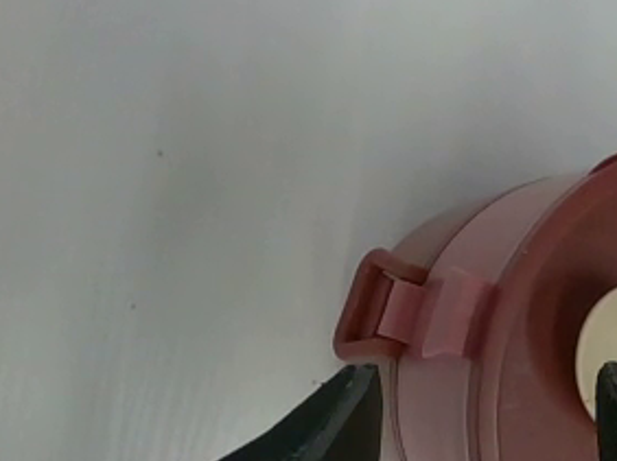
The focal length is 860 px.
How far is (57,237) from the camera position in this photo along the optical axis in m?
0.35

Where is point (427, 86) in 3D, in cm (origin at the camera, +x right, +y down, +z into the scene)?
(5.3, -6.4, 37.8)

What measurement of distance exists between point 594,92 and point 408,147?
0.10 meters

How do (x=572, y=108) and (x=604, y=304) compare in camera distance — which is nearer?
(x=604, y=304)

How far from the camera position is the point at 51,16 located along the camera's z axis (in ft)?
1.16

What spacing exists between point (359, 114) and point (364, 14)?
44 mm

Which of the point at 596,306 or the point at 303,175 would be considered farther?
the point at 303,175

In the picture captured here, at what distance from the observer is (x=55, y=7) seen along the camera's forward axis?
13.91 inches

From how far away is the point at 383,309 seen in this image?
0.871ft

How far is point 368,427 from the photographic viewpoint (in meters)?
0.14

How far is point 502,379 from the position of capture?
0.21 meters

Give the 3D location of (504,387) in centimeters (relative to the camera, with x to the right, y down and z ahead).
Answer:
(4.8, 3.9, 20.7)

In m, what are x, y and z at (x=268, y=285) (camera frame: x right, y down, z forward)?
(-0.015, 0.023, 0.360)

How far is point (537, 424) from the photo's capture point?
20.8 cm

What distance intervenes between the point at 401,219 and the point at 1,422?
17.3 cm

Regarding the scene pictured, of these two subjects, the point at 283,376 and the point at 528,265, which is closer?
the point at 528,265

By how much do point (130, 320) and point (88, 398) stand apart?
3.3 centimetres

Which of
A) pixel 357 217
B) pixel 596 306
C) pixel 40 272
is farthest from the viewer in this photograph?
pixel 357 217

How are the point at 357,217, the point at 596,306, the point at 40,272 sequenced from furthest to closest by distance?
the point at 357,217 > the point at 40,272 > the point at 596,306

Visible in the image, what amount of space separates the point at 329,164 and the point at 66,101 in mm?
103

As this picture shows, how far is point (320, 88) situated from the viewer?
369 mm

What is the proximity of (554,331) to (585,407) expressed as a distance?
0.02 metres

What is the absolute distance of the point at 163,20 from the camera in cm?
36.0
